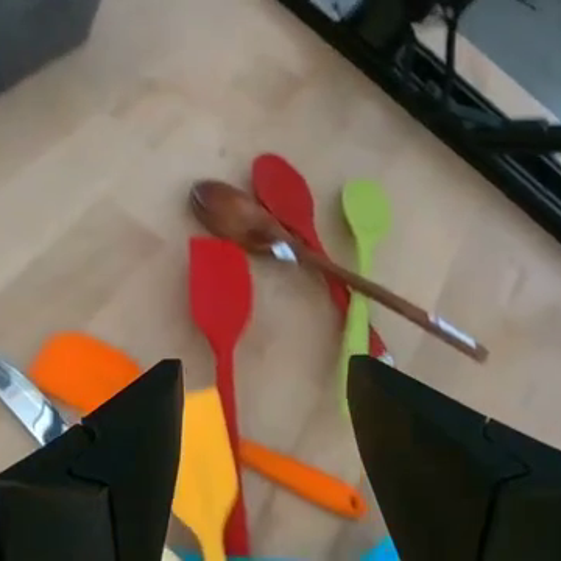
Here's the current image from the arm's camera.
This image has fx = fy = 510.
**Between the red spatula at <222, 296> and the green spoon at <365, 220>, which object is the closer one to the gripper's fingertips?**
red spatula

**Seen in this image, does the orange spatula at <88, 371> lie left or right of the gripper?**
left

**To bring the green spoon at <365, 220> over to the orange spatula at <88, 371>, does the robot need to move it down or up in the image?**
down

